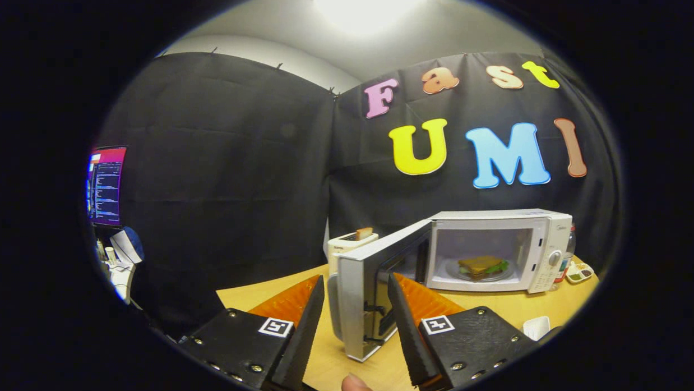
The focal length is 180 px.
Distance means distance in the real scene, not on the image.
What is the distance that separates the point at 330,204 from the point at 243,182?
22.38 inches

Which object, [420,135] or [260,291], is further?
[420,135]

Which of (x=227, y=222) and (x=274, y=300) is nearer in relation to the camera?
(x=274, y=300)

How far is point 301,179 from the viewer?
3.493 feet

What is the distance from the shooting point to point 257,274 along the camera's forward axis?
32.49 inches

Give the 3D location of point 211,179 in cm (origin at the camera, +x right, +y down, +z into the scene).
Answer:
(-65.9, -10.0, 71.0)

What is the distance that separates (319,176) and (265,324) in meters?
1.113

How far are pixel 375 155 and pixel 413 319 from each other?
3.206 feet

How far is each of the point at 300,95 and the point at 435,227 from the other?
4.133 ft

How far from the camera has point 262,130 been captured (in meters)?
0.902

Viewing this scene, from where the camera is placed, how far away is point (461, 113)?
666mm

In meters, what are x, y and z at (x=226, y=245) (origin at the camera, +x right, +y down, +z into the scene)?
(-0.602, 0.276, 0.739)

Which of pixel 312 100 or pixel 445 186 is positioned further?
pixel 312 100

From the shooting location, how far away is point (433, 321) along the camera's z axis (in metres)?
0.061

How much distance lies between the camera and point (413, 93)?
34.13 inches

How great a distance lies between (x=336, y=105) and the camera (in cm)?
128.6

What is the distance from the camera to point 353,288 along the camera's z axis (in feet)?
0.456

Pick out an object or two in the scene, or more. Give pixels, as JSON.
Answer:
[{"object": "open microwave door", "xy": [360, 287]}]
